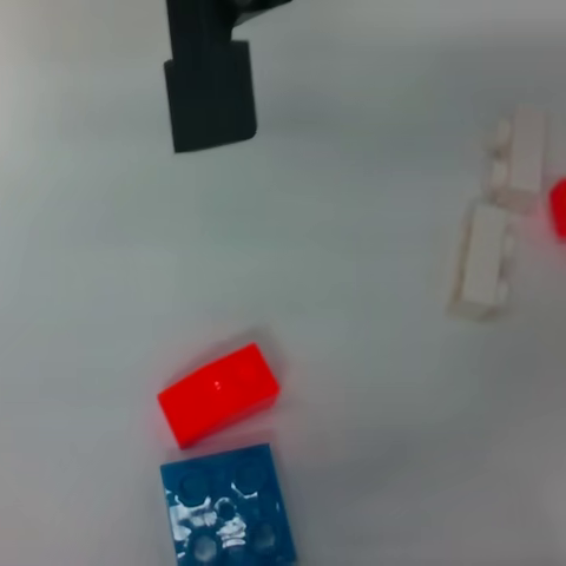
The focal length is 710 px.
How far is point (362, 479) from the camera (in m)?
0.20
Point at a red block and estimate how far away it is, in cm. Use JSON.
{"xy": [235, 386], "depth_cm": 19.4}
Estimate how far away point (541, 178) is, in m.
0.23
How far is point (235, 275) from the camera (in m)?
0.22
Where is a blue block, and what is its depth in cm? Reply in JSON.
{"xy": [228, 515], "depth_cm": 18.8}
